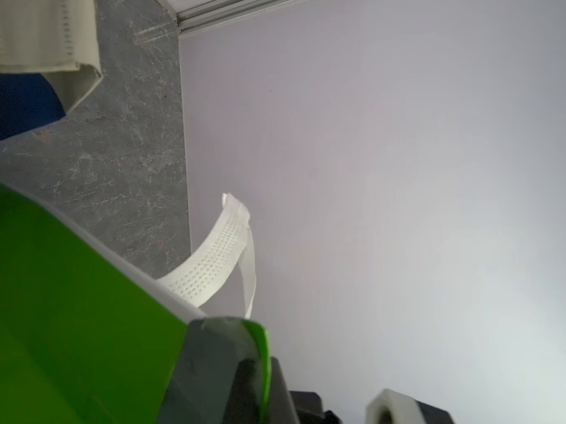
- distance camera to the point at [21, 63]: 89 millimeters.
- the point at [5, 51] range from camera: 87 millimeters.
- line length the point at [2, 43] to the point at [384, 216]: 591 millimeters.
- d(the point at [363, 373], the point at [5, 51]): 706 millimeters.
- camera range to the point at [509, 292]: 557 millimeters.
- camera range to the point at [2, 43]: 87 millimeters.
